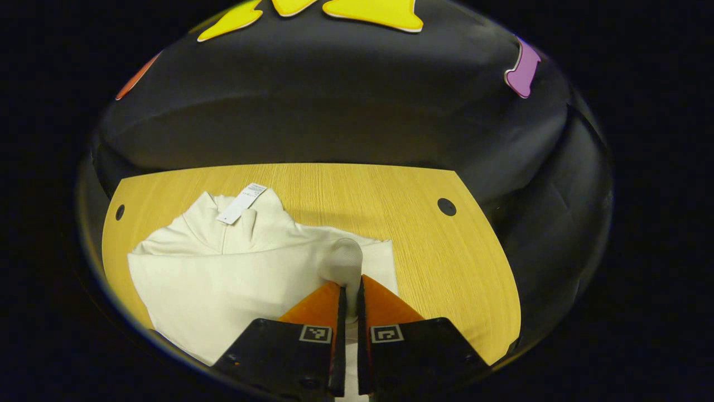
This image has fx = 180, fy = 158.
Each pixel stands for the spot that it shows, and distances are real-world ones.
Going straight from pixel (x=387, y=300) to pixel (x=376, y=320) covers 2.5 centimetres.
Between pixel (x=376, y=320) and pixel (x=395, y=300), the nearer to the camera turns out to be pixel (x=376, y=320).
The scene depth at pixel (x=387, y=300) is 10.7 centimetres.
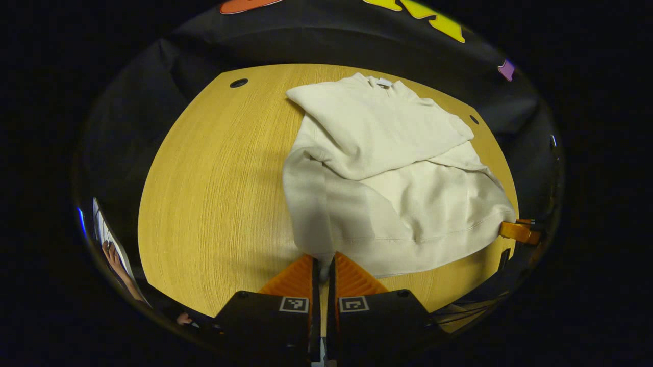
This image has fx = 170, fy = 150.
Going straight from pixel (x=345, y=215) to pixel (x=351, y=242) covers 3.2 centimetres.
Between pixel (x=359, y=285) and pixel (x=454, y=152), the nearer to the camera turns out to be pixel (x=359, y=285).
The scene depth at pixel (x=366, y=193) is 17.7 centimetres.
